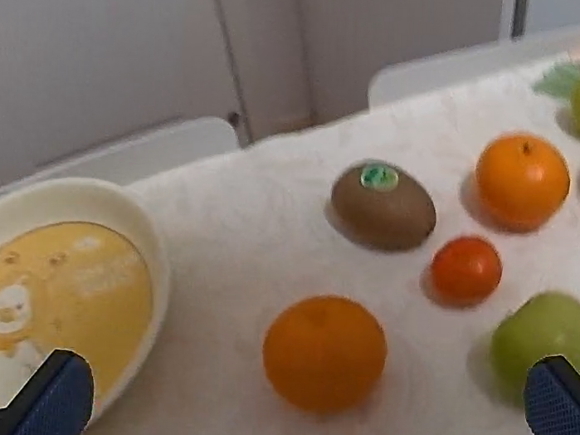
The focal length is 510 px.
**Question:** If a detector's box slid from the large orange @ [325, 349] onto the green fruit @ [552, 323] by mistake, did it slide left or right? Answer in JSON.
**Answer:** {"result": "right"}

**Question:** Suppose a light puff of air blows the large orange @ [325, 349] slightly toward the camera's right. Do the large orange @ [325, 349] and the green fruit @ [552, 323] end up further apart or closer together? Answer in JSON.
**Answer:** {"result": "closer together"}

